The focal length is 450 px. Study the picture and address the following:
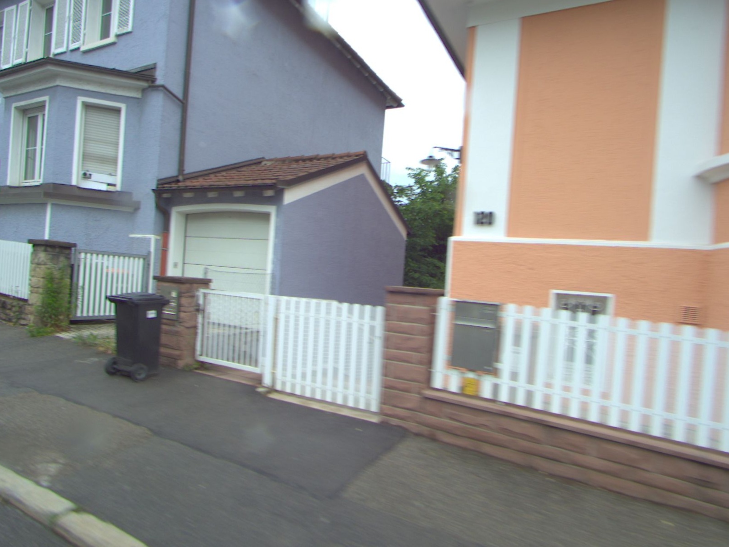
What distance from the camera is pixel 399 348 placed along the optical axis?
13.6 feet

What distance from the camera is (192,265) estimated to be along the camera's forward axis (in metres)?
8.93

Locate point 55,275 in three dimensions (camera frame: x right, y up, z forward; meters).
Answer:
(-4.88, -0.03, 6.93)

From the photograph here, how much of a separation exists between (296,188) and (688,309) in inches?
227

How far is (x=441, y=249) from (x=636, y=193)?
53.7ft

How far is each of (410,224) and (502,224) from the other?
9.02m

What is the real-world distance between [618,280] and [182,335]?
16.7 feet

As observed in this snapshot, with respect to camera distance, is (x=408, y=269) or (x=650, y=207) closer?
(x=650, y=207)

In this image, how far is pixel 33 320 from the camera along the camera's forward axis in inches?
270

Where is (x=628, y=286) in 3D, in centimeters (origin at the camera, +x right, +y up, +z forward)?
(291, -14, 506)

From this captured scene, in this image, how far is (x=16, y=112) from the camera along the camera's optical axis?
934 cm

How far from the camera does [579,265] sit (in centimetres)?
529

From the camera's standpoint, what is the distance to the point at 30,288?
7.19 m

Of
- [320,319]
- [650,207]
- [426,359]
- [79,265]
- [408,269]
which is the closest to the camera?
[426,359]

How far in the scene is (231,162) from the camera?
34.0 ft

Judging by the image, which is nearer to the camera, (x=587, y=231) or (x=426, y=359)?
(x=426, y=359)

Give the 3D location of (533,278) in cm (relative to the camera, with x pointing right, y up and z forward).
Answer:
(204, -6, 551)

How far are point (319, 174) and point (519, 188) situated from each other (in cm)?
393

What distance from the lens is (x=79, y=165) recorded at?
8.76 meters

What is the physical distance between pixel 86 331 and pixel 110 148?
12.7 feet

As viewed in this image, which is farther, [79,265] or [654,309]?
[79,265]

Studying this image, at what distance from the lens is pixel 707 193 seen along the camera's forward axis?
4.84 m

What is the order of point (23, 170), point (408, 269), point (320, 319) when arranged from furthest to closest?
point (408, 269) > point (23, 170) > point (320, 319)
